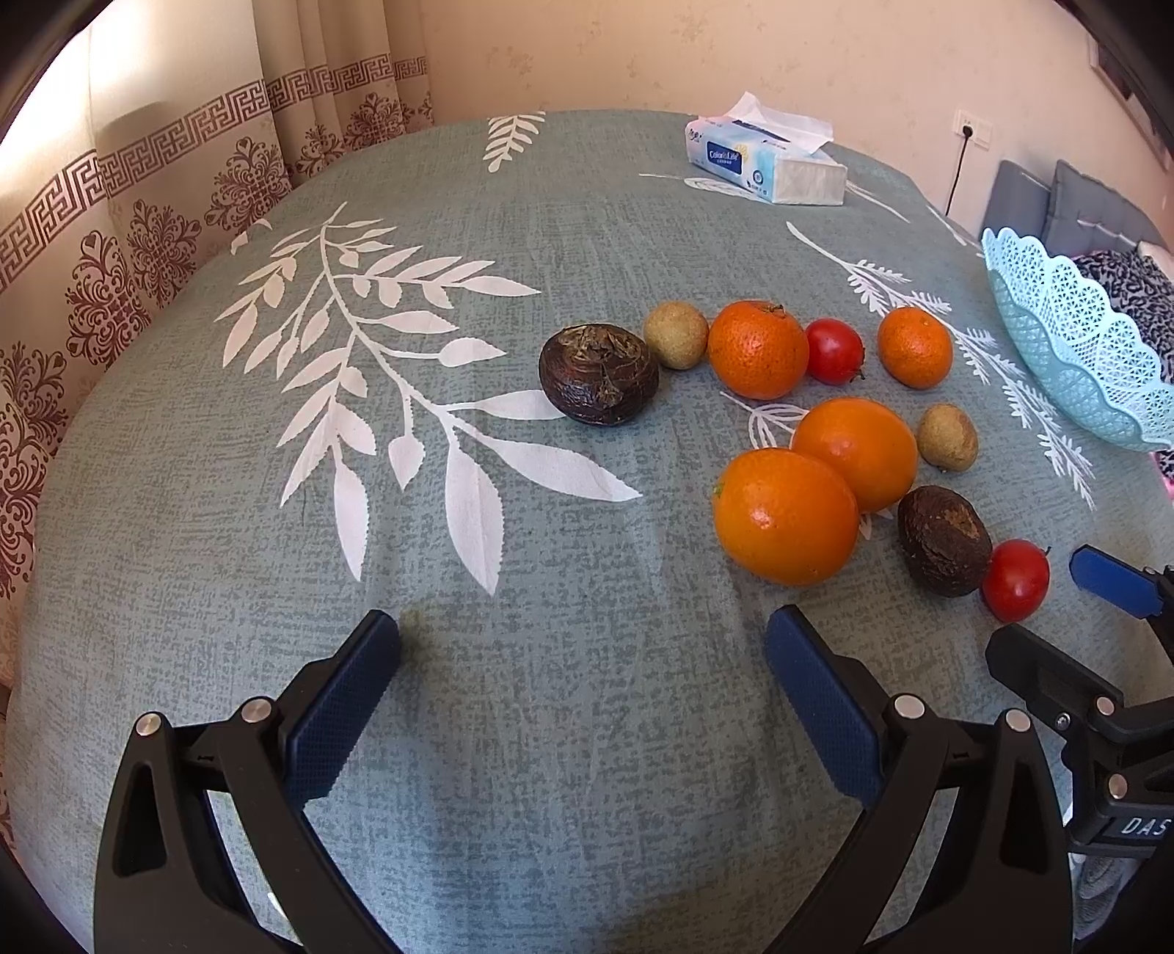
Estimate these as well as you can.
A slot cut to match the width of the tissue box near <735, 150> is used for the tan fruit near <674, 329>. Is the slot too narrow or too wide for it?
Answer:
Too wide.
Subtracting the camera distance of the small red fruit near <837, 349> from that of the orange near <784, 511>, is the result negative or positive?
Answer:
Negative.
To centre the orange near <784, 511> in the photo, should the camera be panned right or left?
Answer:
Right.
